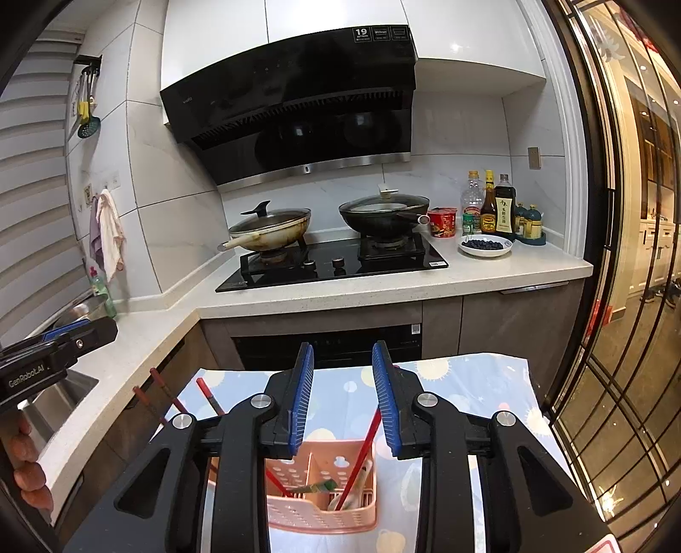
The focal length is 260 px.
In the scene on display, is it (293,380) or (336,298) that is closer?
(293,380)

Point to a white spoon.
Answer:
(359, 485)

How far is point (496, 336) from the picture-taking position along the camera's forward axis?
72.7 centimetres

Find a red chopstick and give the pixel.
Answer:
[362,451]

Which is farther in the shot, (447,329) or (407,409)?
(447,329)

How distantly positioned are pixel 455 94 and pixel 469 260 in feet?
2.73

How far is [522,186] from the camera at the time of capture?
3.119ft

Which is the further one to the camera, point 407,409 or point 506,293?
point 506,293

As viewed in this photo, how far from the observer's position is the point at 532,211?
81.1 centimetres

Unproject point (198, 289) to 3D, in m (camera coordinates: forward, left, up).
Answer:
(0.886, 0.536, -0.014)

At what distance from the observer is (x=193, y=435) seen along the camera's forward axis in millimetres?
59

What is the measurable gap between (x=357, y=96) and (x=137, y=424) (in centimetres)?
114.6

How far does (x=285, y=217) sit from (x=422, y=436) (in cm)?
90.7

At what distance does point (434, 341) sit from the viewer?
74.9 centimetres

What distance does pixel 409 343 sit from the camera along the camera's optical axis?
75.8 cm

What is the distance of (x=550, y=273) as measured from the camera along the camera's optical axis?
0.61 metres

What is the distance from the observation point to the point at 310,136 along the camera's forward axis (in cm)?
93.6

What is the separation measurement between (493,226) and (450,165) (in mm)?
355

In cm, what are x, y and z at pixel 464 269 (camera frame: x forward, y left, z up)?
(71.2, -35.7, 4.7)
